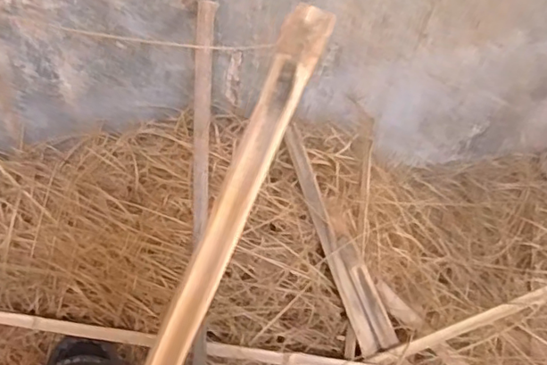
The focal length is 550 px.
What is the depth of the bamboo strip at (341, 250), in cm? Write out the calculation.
Edge pixels: (296, 126), (381, 351)
Actual span ~ 39.4 cm
Apparent span = sqrt((381 - 296)**2 + (351 - 126)**2) = 241 px
Distance from the camera = focal length * actual span / apparent span = 550 * 39.4 / 241 = 89.9 cm
